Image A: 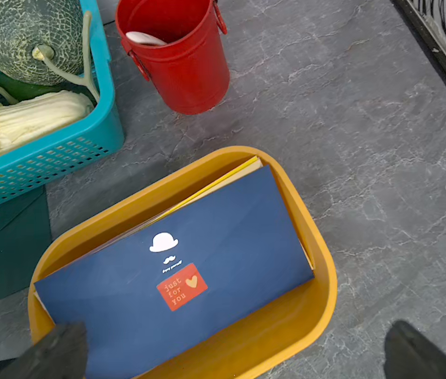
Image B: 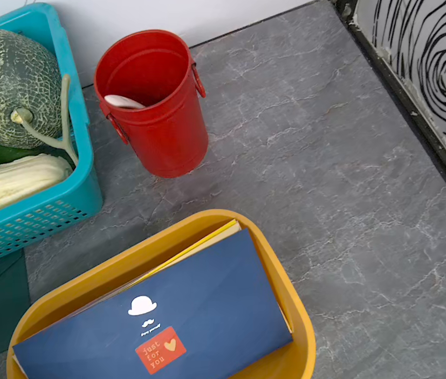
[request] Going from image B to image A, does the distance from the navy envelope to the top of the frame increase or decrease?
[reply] decrease
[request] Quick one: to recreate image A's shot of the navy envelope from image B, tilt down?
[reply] yes
